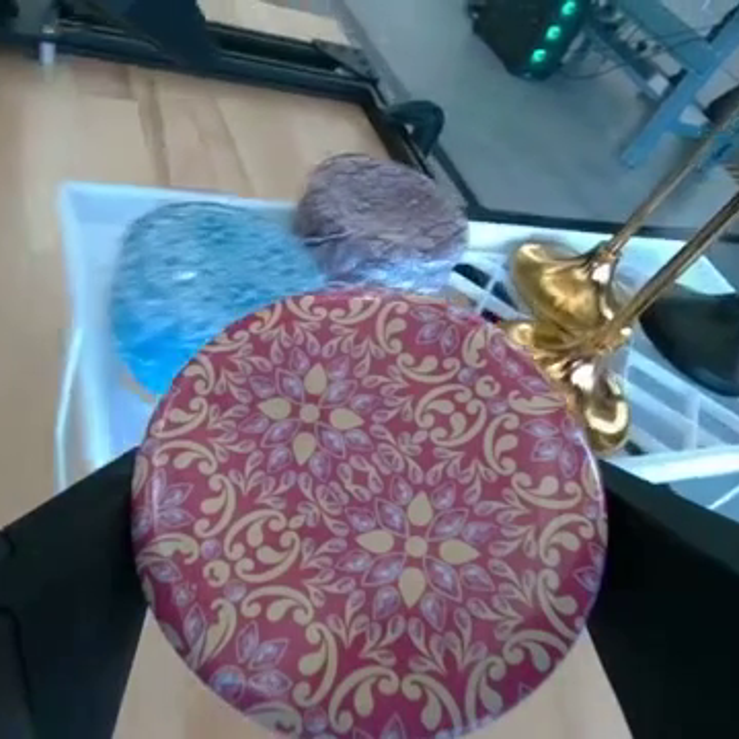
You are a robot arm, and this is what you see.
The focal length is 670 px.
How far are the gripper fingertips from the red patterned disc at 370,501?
About 2.5 cm
